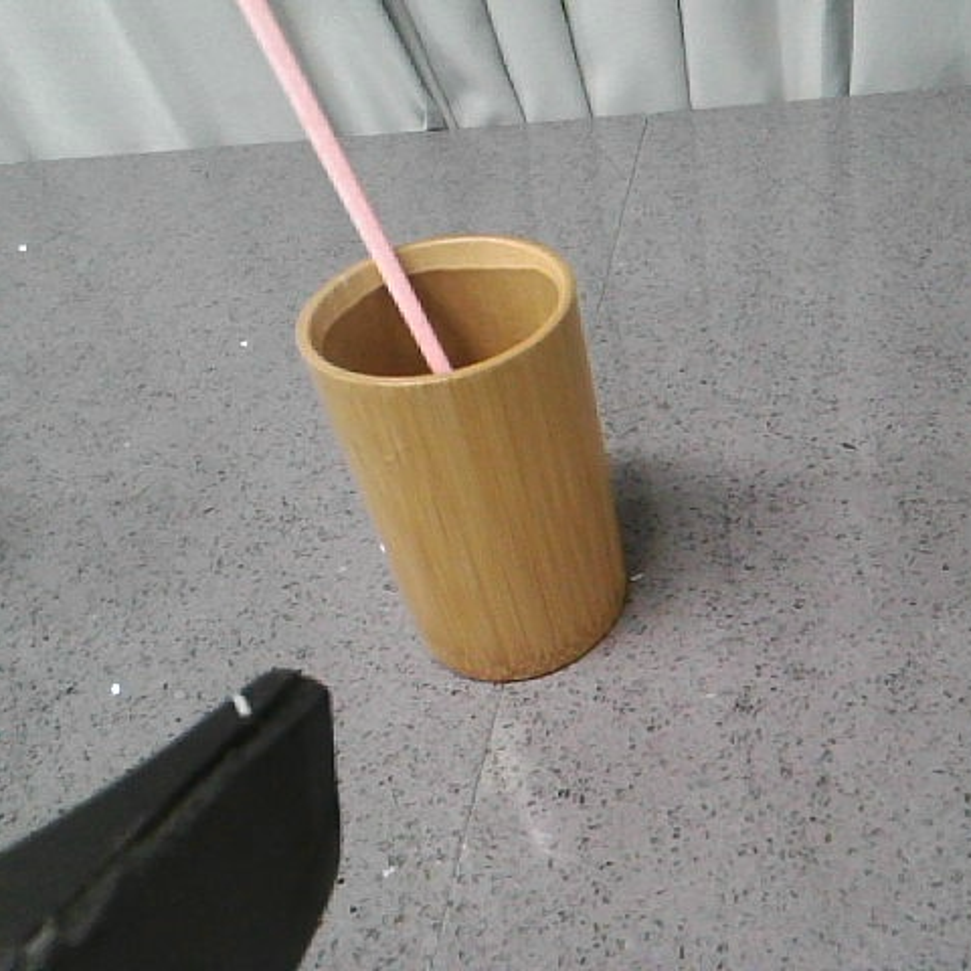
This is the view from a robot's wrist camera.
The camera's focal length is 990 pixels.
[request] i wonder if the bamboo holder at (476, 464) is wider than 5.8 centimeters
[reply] yes
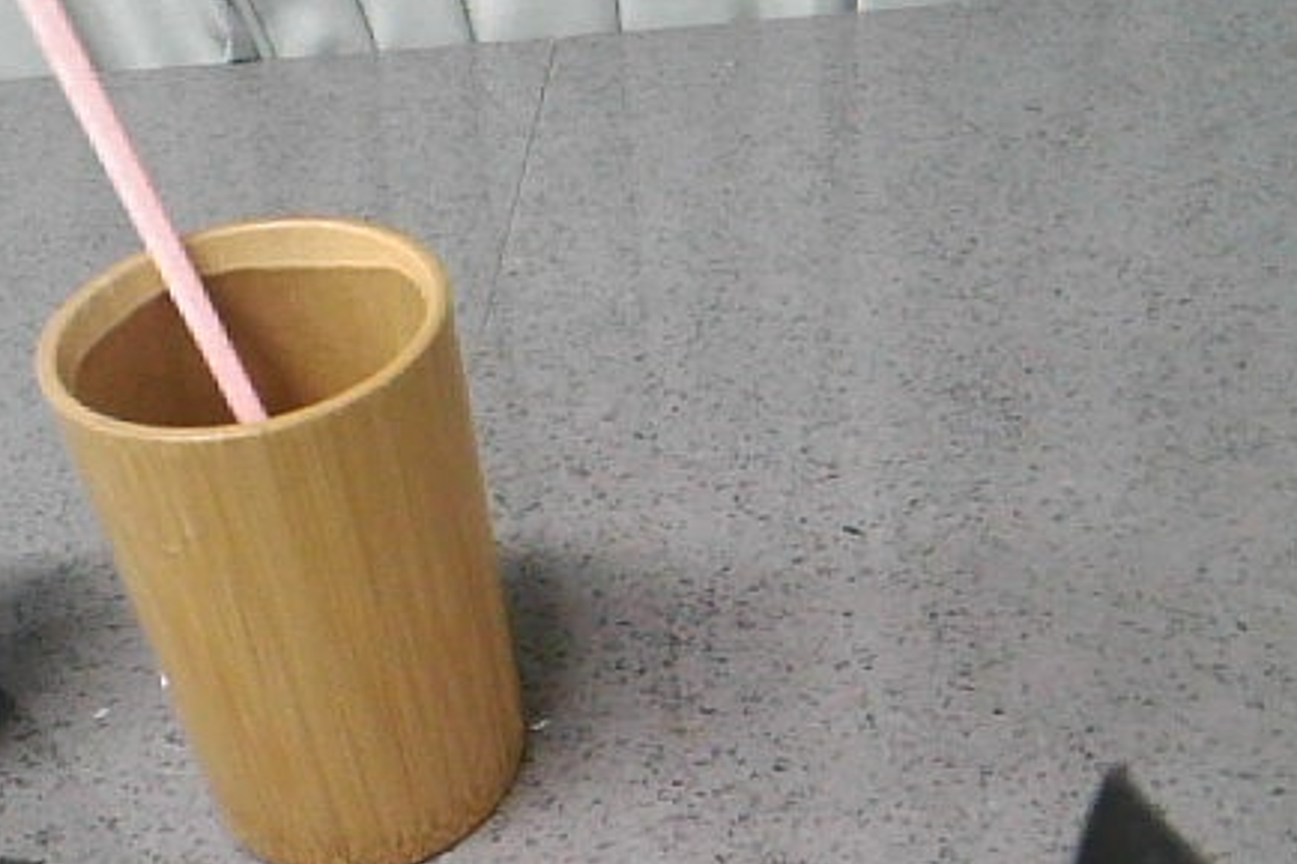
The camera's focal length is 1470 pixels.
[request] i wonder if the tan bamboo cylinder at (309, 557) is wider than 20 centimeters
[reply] no
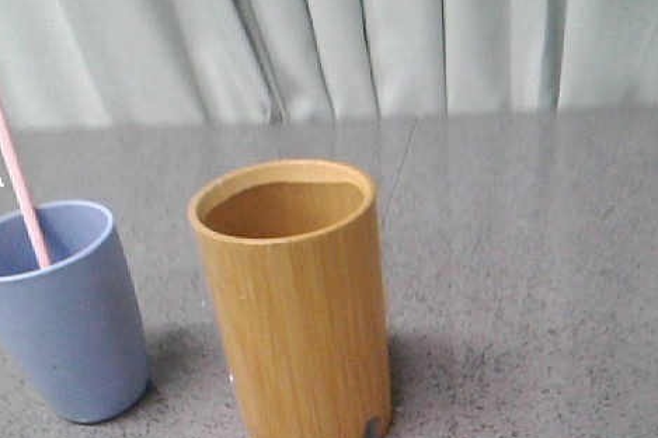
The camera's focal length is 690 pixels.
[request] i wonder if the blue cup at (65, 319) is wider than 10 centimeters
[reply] no
